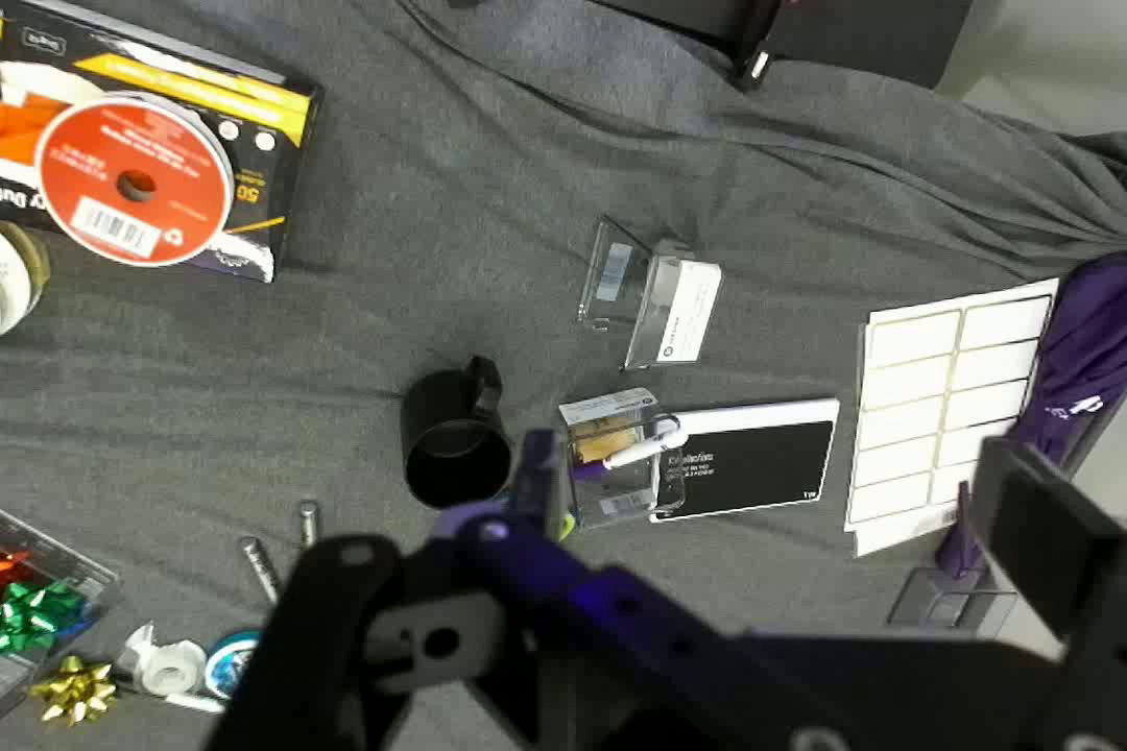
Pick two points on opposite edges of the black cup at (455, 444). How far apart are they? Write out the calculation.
Actual size ≈ 11.2 cm
Opposite edges: (445, 371), (463, 501)
Size in pixels = √((463 − 445)² + (501 − 371)²) = 131 px
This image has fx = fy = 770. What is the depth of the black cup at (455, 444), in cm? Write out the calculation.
Distance from the camera = focal length × actual size / size in pixels = 770 × 11.2 / 131 = 65.8 cm
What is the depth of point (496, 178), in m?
0.61
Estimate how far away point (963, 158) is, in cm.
68.7
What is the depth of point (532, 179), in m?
0.62
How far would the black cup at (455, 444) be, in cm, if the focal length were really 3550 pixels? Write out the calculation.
Distance from the camera = focal length × actual size / size in pixels = 3550 × 11.2 / 131 = 303.5 cm
